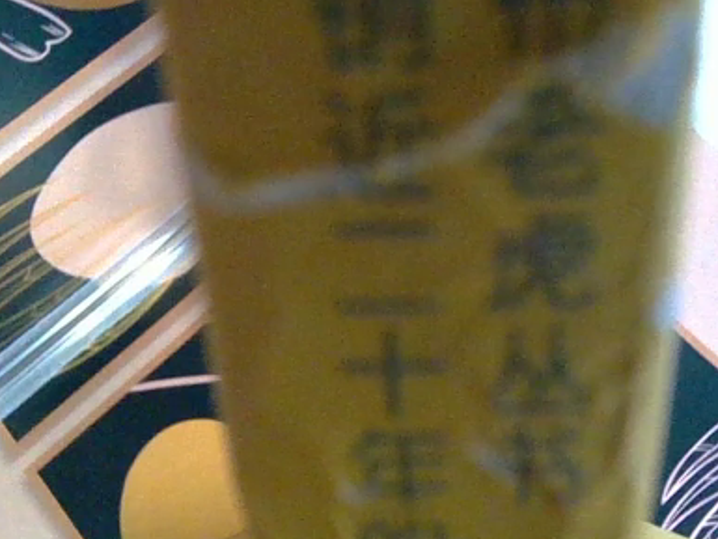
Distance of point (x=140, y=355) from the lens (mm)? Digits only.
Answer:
888
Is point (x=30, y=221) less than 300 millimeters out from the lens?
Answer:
No
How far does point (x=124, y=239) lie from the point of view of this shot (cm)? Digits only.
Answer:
87.6
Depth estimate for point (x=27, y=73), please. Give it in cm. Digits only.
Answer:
63.4
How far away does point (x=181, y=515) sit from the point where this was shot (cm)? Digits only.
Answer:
81.5
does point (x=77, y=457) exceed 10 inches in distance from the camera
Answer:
Yes
